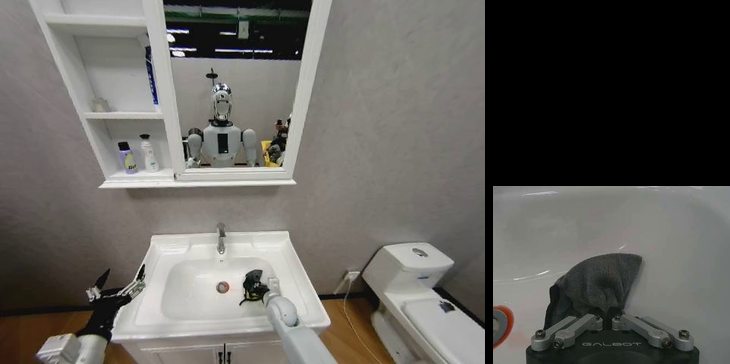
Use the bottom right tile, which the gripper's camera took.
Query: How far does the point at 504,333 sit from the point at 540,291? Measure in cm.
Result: 6.9 cm
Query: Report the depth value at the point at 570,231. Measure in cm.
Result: 26.0 cm
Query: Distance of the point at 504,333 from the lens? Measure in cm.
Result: 26.5 cm
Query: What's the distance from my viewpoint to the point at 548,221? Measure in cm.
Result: 25.1 cm
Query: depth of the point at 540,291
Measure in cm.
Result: 29.0 cm
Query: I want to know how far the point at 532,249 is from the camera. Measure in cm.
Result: 27.7 cm
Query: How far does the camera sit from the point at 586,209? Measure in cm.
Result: 24.0 cm
